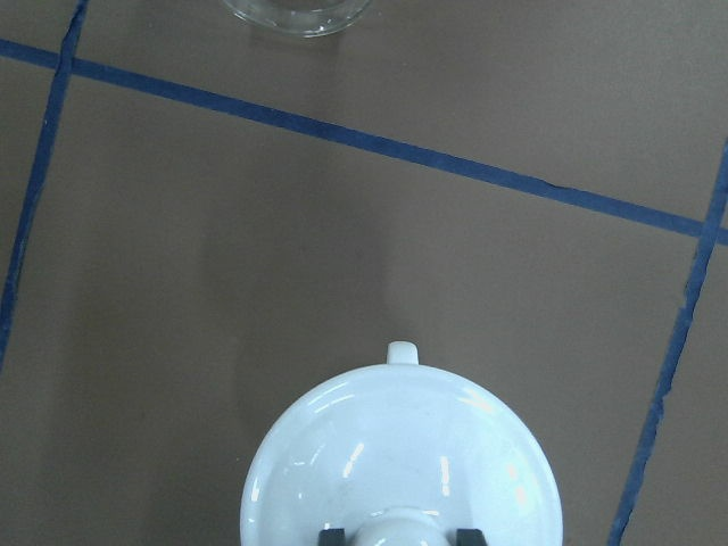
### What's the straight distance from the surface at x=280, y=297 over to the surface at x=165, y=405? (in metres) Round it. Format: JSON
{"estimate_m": 0.10}

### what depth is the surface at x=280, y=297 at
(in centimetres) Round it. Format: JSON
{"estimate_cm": 32}

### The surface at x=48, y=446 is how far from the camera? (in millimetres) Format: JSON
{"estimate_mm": 324}

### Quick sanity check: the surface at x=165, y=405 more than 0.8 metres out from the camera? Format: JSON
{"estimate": false}

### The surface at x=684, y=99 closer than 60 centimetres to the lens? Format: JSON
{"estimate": true}

